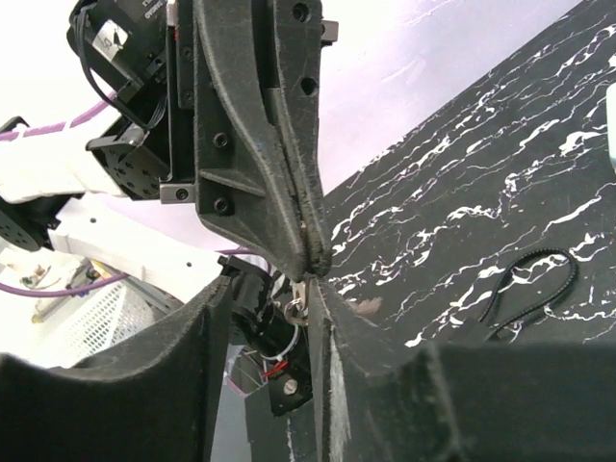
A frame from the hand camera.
From where this photo was taken, how far away is the surface at x=536, y=322? A rough figure will do. Answer: 38cm
Measure how far the surface at x=547, y=377 and the surface at x=182, y=54 are from each other. A rough figure will do. Answer: 18cm
Is the surface at x=182, y=54 located more distant from the camera compared to the surface at x=499, y=295? True or false? Answer: False
farther from camera: the surface at x=439, y=297 than the surface at x=547, y=377? True or false? Answer: True
From this vantage point, how far off is the surface at x=532, y=56? A rough figure will do. Answer: 65cm
Can you tell how far the surface at x=141, y=175 is from the camera? A rough figure will do. Answer: 30cm
